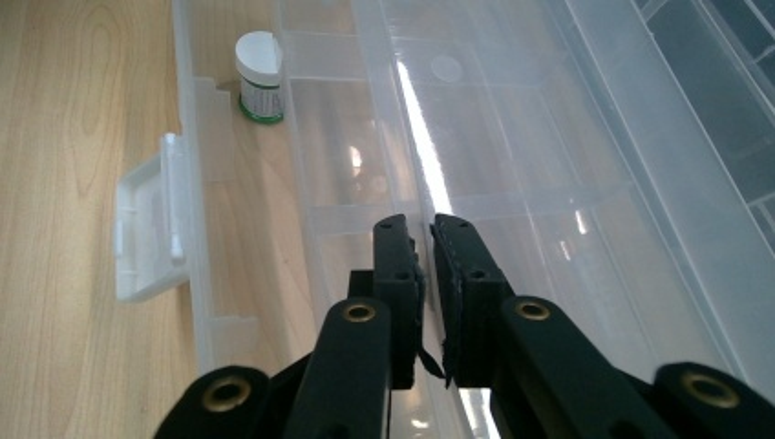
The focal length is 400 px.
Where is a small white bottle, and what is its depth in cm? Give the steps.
Pixel: (260, 55)
Edges: (257, 31), (261, 121)
Apparent size = √((261 - 257)² + (121 - 31)²) = 90 px
Real size ≈ 6.5 cm
Distance from the camera = focal length × real size / apparent size = 400 × 6.5 / 90 = 28.9 cm
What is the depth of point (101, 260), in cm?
24.2
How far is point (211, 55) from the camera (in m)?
0.329
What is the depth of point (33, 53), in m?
0.285
